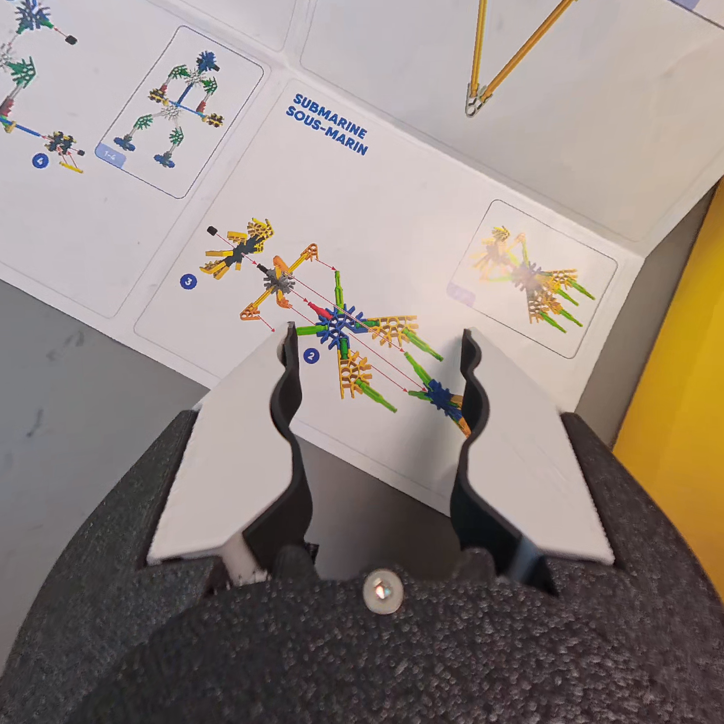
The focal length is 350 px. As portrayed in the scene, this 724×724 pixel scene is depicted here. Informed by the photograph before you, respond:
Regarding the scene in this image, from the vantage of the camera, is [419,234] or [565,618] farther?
[419,234]

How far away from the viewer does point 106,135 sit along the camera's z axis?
0.547ft

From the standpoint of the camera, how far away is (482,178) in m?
0.162

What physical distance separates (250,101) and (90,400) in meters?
0.149

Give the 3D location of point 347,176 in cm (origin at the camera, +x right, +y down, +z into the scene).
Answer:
(-0.6, -8.5, 16.3)

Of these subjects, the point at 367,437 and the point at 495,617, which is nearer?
the point at 495,617

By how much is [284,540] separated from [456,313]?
11.7cm

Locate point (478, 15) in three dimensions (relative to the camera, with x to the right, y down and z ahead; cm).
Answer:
(4.5, -13.2, 13.3)

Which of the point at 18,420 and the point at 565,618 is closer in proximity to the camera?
the point at 565,618

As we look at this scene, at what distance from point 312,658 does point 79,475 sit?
149 millimetres

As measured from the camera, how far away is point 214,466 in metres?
0.078

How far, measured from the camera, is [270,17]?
0.535 feet

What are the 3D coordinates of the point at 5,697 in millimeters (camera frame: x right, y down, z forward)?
(-45, 43, 48)

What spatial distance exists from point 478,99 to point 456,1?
1.27 inches

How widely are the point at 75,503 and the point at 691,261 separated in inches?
11.14

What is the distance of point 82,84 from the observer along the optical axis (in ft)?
0.557

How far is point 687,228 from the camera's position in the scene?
15.9cm

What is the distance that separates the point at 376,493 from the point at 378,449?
0.018 meters

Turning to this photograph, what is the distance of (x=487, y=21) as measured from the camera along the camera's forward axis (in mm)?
133

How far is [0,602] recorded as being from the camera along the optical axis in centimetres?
14.3

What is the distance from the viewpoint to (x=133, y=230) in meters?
0.161
